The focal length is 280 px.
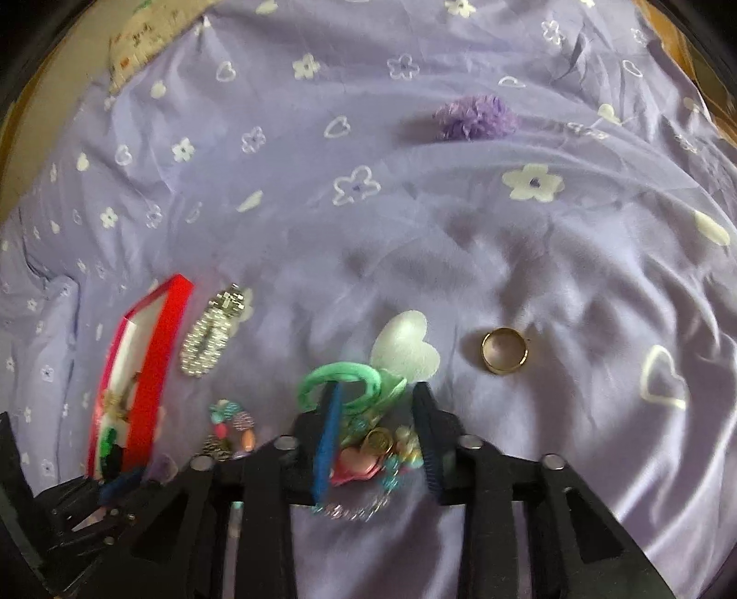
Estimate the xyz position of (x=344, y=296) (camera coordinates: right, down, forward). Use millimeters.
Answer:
(-18, -12, 174)

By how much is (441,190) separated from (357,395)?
0.499 feet

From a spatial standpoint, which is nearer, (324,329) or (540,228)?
(540,228)

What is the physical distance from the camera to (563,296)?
118 mm

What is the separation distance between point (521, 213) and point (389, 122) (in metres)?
0.213

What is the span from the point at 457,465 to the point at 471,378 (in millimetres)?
57

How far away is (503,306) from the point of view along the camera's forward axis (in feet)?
0.433

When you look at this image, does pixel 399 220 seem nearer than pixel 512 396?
No

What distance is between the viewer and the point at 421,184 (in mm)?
199

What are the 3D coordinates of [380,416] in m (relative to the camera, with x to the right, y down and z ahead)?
(0.003, 0.045, 0.122)

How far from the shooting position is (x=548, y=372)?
0.107 metres

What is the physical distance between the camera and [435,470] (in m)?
0.072

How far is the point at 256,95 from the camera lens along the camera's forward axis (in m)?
0.312

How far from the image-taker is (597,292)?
0.361 ft

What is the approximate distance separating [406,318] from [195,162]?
0.458 metres

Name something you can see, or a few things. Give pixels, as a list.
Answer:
- gold ring (505,349)
- green hair tie (341,377)
- charm bracelet (368,456)

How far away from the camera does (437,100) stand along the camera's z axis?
0.261m

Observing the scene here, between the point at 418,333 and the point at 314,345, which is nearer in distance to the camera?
the point at 418,333
